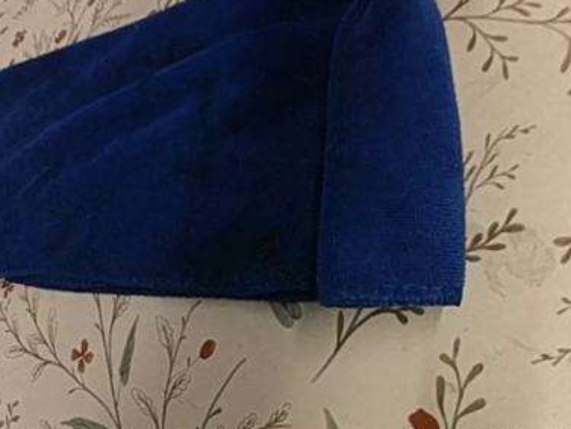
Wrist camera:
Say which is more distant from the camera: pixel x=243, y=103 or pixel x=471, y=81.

Pixel x=243, y=103.

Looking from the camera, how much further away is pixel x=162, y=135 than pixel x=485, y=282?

Roughly 72 millimeters.

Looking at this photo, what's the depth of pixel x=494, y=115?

Roughly 167 millimeters.

